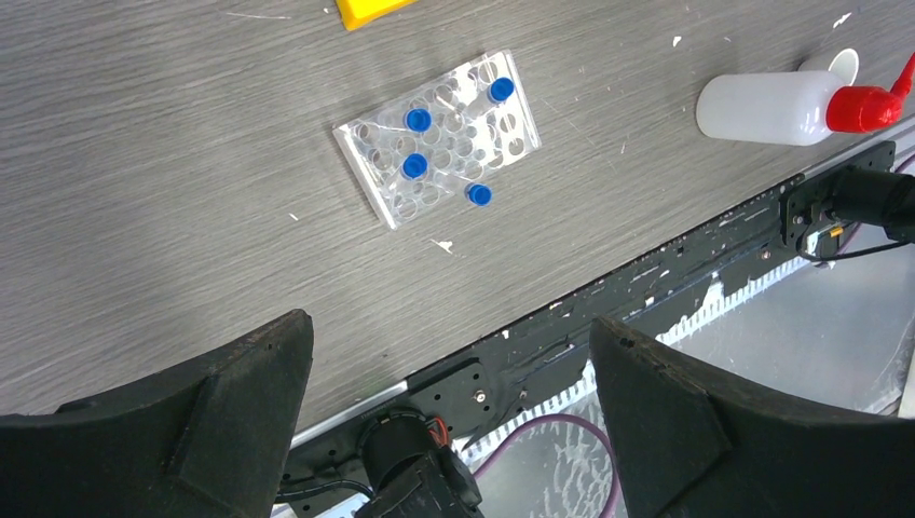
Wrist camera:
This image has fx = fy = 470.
What is the current distance between the fingertips and the lid near (865, 107)? Give it in cm. Leave out the unit.
37.7
Under 54 centimetres from my fingertips to the white squeeze bottle?
Yes
